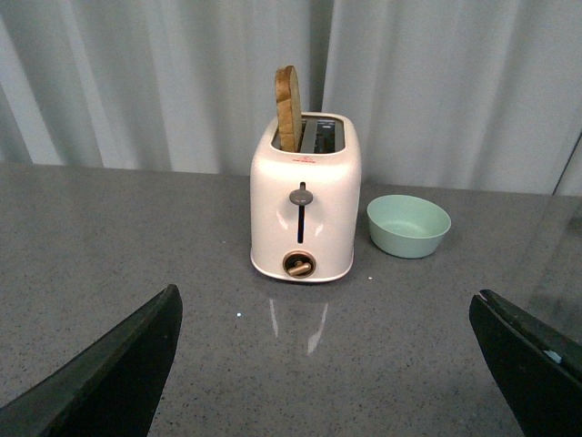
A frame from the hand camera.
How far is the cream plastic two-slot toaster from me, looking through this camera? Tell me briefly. Looks like 0.369 m.
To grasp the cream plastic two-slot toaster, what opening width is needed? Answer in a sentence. I'd put it at 0.119 m.
